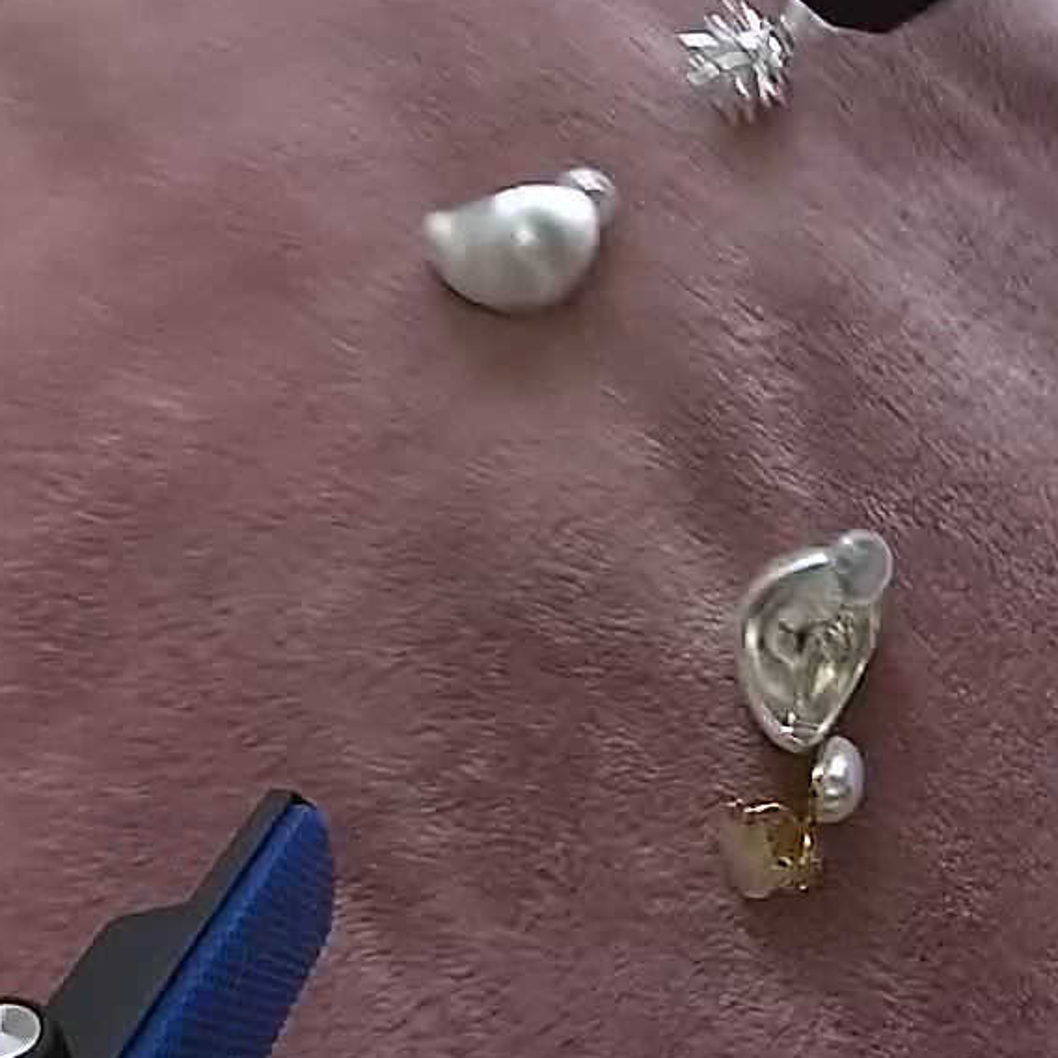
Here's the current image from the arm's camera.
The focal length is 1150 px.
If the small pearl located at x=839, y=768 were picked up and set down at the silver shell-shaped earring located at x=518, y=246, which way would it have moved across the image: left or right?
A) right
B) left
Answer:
B
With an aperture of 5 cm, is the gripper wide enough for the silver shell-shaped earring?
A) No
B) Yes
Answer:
B
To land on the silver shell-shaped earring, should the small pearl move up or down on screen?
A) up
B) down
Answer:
A
